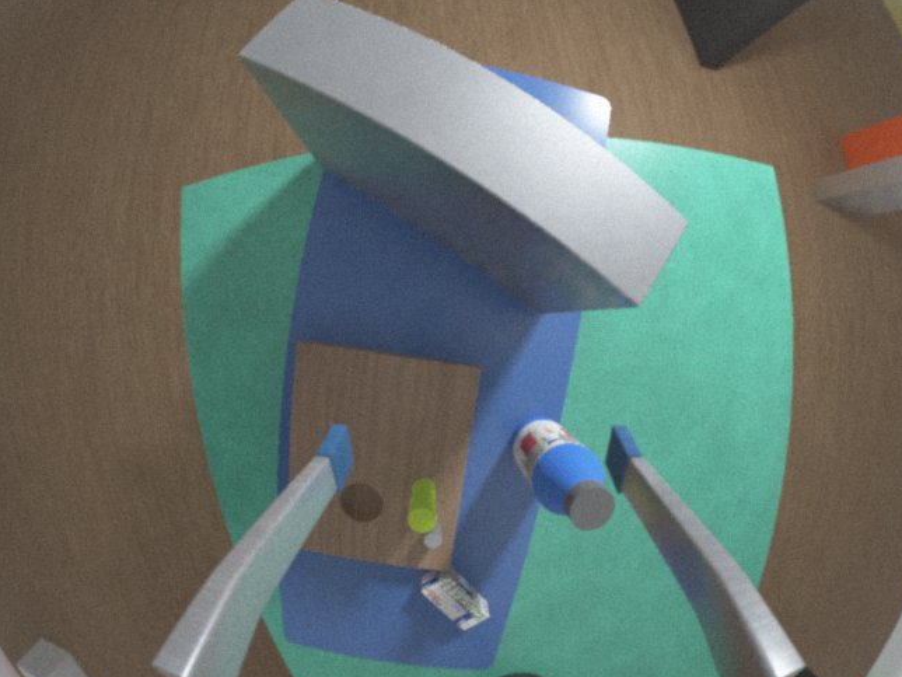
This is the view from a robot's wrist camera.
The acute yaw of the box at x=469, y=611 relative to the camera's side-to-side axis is 55°.
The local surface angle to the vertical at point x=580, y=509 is 89°.
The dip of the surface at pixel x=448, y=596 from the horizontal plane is 0°.
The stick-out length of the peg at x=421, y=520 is 5.8 cm.
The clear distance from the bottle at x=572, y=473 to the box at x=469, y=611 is 12.7 cm.
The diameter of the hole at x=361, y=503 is 3.9 cm.
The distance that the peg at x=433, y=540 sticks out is 2.2 cm.
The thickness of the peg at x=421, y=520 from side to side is 2.1 cm.
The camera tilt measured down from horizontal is 87°.
